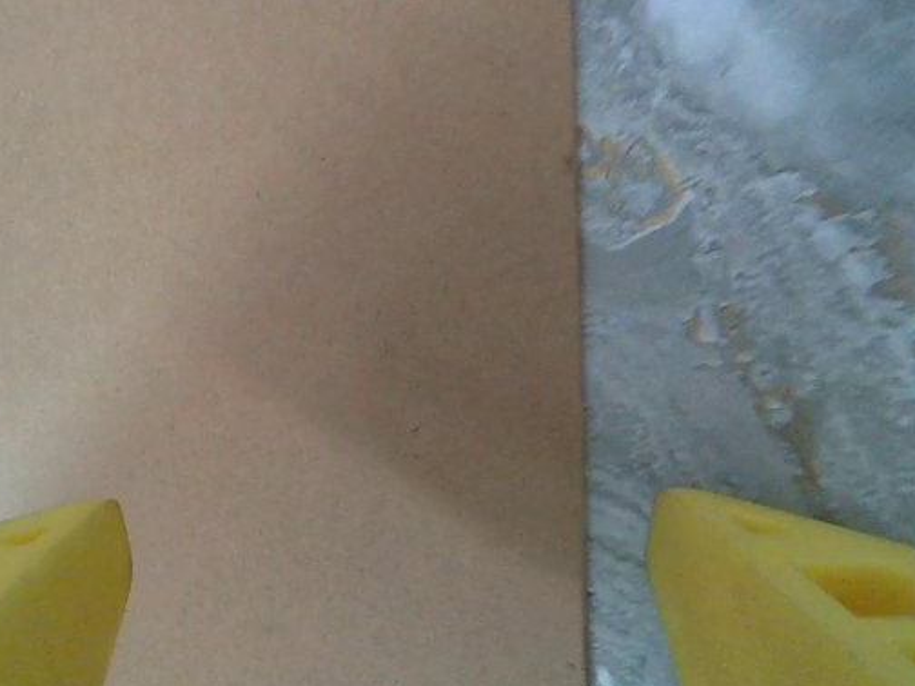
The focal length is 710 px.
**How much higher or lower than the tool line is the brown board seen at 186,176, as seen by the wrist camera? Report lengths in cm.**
Looking through the wrist camera, the vertical separation between the gripper's forward line and the brown board seen at 186,176 is 2.7cm up.

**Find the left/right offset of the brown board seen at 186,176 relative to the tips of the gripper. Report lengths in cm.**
The lateral offset of the brown board seen at 186,176 from the gripper fingertips is 3.9cm left.

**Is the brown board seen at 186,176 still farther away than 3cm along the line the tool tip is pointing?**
Yes.

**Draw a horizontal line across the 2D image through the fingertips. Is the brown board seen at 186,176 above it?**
Yes.

